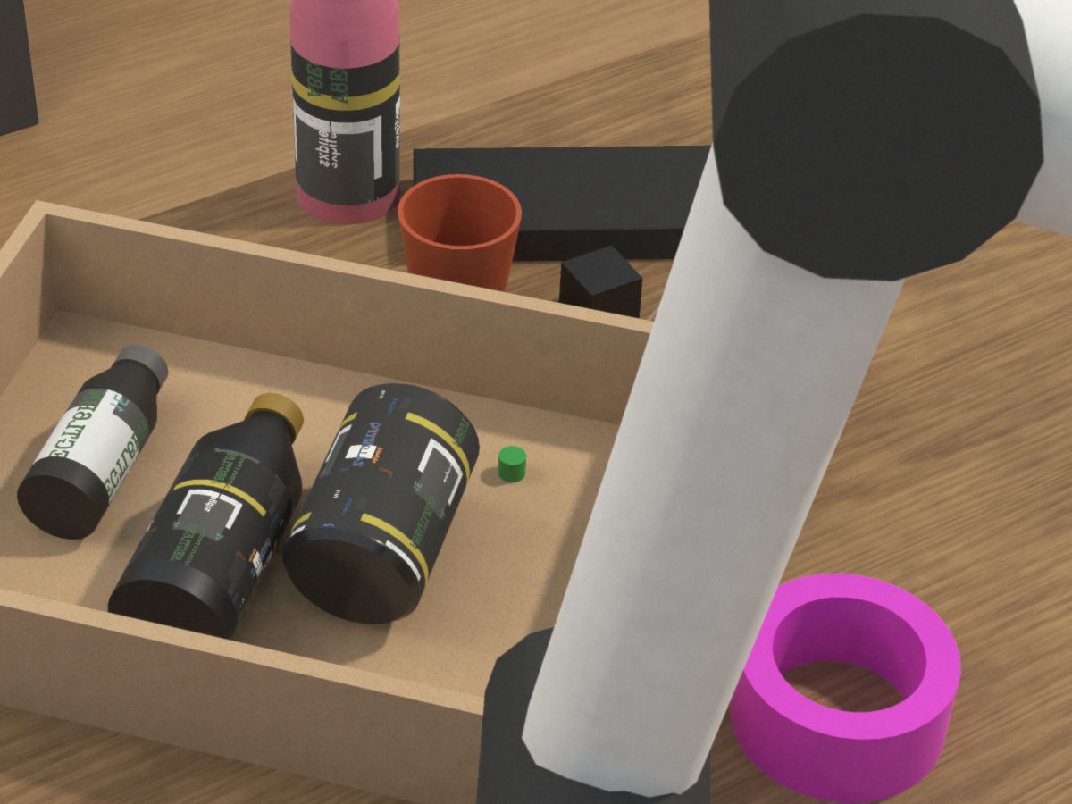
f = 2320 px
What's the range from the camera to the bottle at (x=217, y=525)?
117cm.
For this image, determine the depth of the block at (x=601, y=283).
137cm.
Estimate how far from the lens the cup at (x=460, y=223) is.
138cm.
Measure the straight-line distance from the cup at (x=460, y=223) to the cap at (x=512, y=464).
18cm.
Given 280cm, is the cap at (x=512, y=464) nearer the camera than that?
Yep.
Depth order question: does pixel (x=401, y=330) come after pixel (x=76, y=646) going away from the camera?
Yep.
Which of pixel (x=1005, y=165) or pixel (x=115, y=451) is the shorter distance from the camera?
Pixel (x=1005, y=165).
